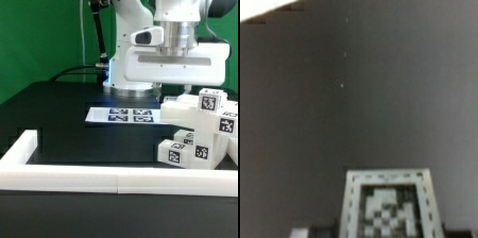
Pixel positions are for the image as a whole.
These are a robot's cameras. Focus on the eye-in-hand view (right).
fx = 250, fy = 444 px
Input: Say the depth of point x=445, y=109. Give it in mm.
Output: 137 millimetres
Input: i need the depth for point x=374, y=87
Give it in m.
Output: 0.137 metres
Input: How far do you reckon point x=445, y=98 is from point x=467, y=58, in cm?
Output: 1.6 centimetres
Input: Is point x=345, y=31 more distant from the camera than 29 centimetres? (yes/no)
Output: no
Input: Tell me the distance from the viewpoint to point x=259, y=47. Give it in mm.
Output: 136 millimetres
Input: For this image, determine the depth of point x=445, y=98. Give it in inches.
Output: 5.3 inches
